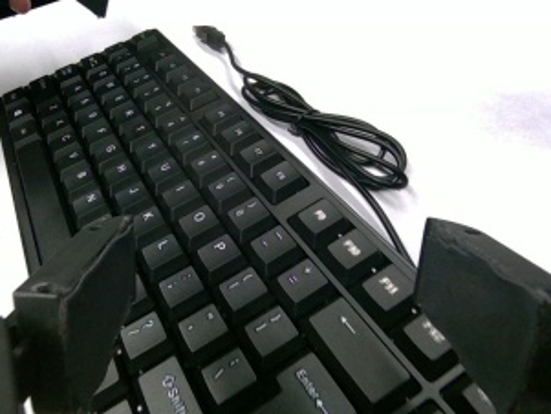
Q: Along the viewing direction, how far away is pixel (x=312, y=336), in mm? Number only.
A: 130
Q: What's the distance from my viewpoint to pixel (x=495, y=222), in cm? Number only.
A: 17.6
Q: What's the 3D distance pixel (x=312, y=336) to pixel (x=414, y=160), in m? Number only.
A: 0.113
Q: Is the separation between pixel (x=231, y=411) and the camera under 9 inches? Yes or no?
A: yes
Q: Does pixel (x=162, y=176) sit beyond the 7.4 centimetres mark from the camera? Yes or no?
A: yes
